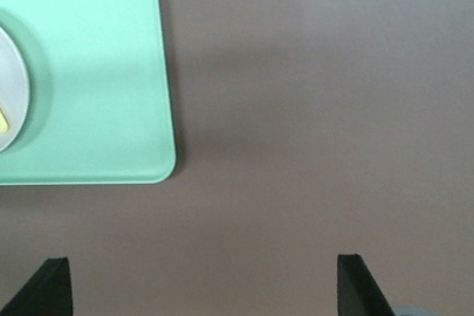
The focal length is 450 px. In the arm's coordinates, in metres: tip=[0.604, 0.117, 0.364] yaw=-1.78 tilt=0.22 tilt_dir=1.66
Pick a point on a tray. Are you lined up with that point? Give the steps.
Tray: at (84, 25)
Going straight down, the gripper lands at: (287, 93)
Offset right in the image: about -0.242 m
Offset up in the image: about 0.080 m
Image right, in the arm's axes = (cos(yaw), sin(yaw)) = (cos(-1.78), sin(-1.78)) = (-0.208, -0.978)
Image up, in the arm's axes = (-sin(yaw), cos(yaw)) = (0.978, -0.208)
Move = offset right * image right + offset up * image up = -0.242 * (-0.208, -0.978) + 0.080 * (0.978, -0.208) = (0.129, 0.220) m
Target = tip + move = (0.604, 0.117) + (0.129, 0.220) = (0.733, 0.337) m
Length of the move = sqrt(0.129^2 + 0.220^2) = 0.255 m
Lined up (within 0.02 m)? 0.255 >= 0.02, so no
